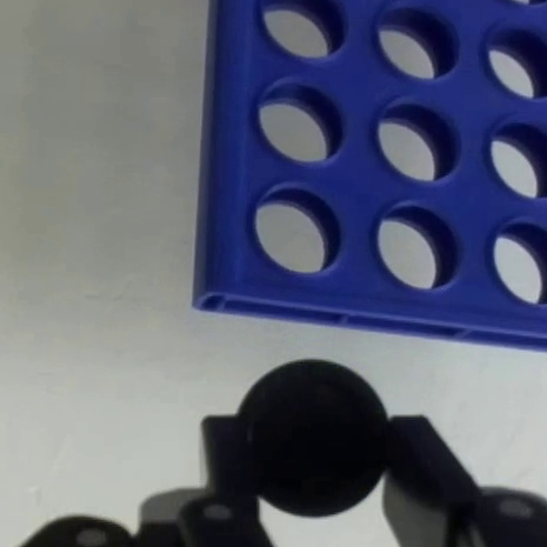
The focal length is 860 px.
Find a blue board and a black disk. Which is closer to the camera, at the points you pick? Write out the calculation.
Blue board: pixel (466, 145), depth ≈ 23.4 cm
Black disk: pixel (312, 433), depth ≈ 16.7 cm
Compare the depths: 16.7 < 23.4
Answer: black disk
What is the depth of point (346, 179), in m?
0.225
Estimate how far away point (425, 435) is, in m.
0.154
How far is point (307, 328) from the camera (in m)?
0.359
